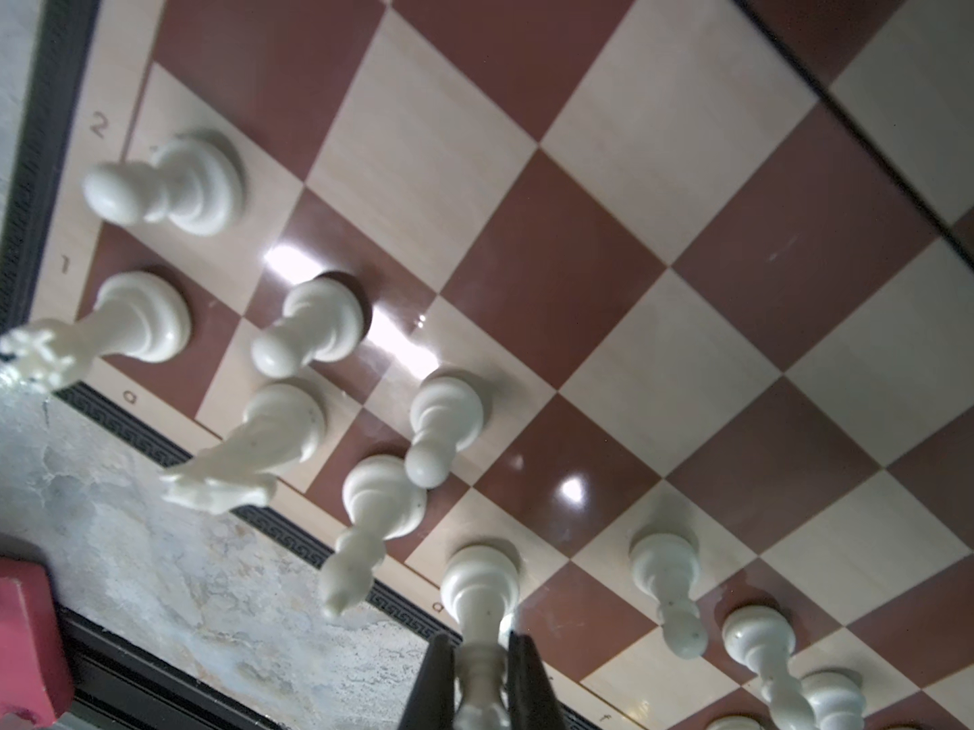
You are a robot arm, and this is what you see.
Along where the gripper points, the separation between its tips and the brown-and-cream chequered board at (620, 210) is 25 mm.
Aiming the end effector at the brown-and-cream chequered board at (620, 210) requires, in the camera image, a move up.
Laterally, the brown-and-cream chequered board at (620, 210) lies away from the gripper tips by 26 mm right.
